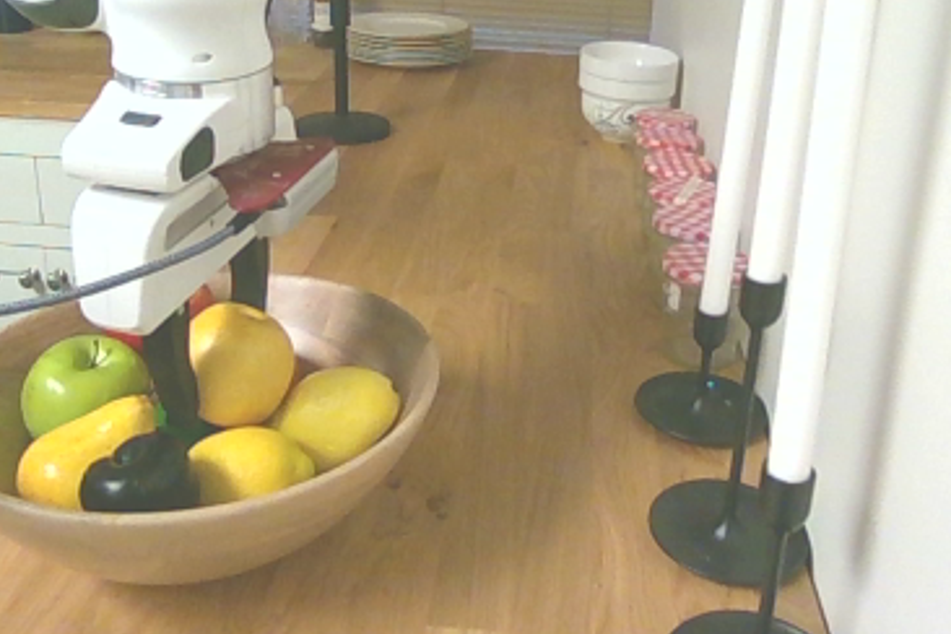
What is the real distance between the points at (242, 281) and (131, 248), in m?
0.165
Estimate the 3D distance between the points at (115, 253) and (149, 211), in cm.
2.8
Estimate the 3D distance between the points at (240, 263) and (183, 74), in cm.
17.4
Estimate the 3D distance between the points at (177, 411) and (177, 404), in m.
0.007
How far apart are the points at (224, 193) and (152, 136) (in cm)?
8.9
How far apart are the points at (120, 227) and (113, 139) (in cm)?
4.5
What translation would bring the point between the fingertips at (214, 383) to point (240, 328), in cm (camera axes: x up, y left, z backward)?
3.0, -0.9, -3.0
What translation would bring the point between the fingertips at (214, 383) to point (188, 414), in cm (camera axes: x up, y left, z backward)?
-0.9, 0.2, 4.8
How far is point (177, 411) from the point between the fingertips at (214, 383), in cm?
5.1
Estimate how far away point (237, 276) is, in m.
0.669
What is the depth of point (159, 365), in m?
0.586
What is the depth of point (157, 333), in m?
0.572
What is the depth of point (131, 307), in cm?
51.8
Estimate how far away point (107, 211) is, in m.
0.512
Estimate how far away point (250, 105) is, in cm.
55.7
